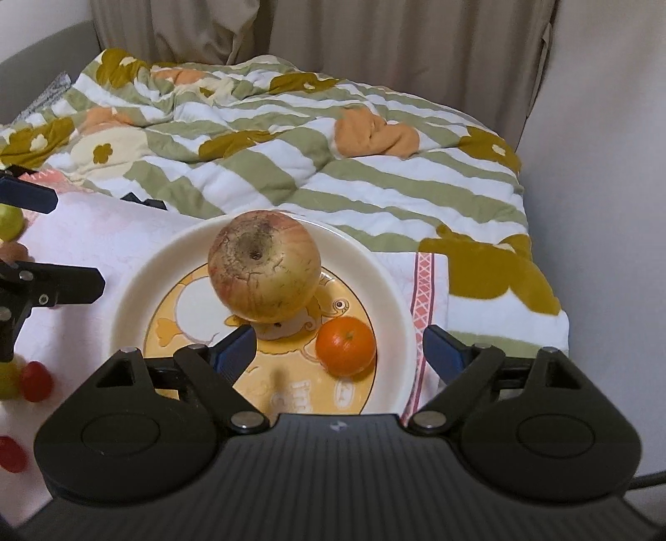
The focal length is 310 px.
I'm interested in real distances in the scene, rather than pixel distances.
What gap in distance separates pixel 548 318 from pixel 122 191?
81.6 cm

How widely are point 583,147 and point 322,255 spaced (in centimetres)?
78.5

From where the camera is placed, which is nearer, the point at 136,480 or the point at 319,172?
the point at 136,480

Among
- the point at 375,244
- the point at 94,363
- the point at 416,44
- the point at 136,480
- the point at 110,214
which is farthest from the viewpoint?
the point at 416,44

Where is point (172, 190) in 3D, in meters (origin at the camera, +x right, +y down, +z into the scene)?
(-0.303, -0.125, 0.506)

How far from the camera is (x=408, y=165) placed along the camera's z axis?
27.34 inches

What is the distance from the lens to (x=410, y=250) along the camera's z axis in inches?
17.34

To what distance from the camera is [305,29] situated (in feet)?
3.350

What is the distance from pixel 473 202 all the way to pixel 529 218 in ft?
1.367

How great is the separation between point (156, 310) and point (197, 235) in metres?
0.067

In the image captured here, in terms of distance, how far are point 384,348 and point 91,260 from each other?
0.276 metres

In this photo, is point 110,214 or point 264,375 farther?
point 110,214

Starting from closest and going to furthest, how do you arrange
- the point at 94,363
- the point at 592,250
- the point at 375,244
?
1. the point at 94,363
2. the point at 375,244
3. the point at 592,250

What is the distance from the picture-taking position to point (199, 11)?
90.2 cm

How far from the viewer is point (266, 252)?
177 mm

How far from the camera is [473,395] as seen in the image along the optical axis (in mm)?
65

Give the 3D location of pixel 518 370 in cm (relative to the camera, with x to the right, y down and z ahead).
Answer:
(5.5, 3.5, 7.9)

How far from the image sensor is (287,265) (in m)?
0.176

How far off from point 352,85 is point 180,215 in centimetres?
90.7

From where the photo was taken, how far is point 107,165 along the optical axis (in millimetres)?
613

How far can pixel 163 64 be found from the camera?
1.020 meters

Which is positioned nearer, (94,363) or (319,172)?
(94,363)

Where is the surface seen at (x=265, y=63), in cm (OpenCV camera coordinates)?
(-28.1, -76.3, 101.9)
